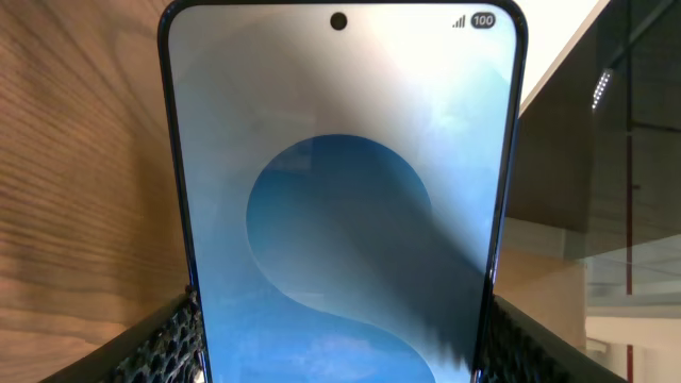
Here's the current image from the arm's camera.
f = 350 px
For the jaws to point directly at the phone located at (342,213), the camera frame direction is up.
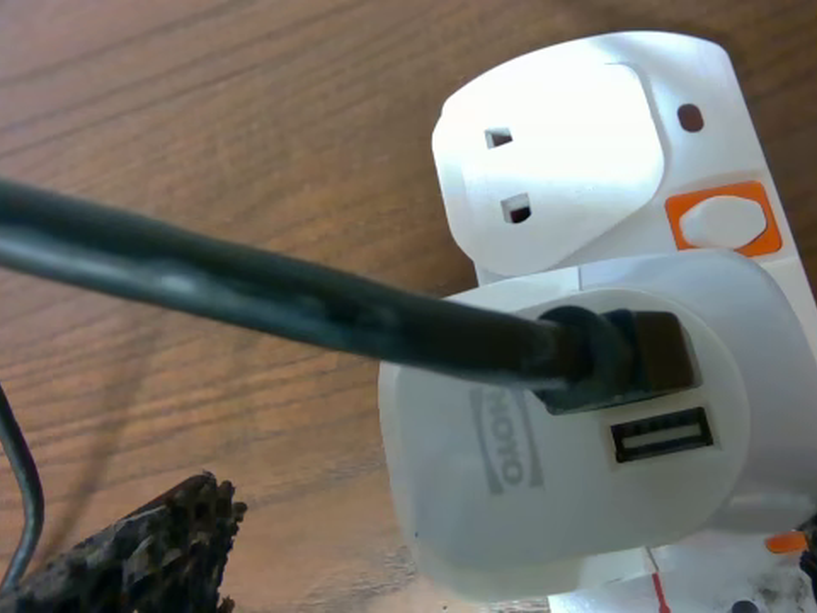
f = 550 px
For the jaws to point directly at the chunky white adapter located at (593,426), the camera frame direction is up.
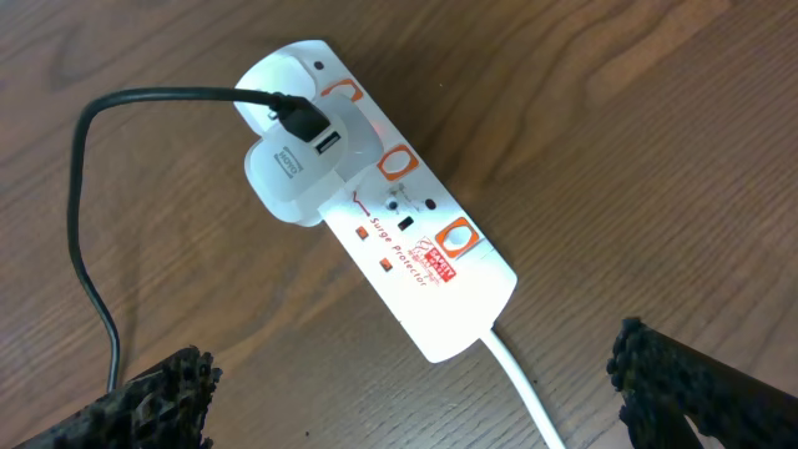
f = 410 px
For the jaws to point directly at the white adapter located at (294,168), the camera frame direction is up.
